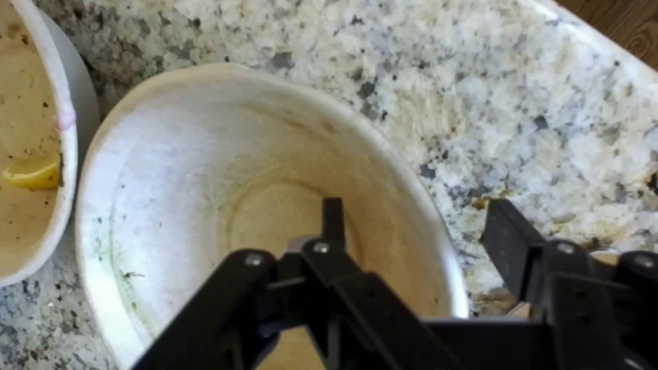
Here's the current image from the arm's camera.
Checking: how far is the counter at (489, 124) from my camera right now?
Answer:
201 millimeters
The counter at (489, 124) and the point at (638, 3): distance?
Answer:
985 millimeters
Check which of the point at (208, 288) and the point at (231, 218) is farther from the camera.
Answer:
The point at (231, 218)
What's the depth of the point at (638, 3) in this frame?
Answer:
908 millimeters
How far away does the point at (477, 143) sit from the point where this was shot?
Answer:
205 millimeters
Is it the case that the point at (166, 70) is closer to the camera than the point at (640, 233)?
Answer:
No
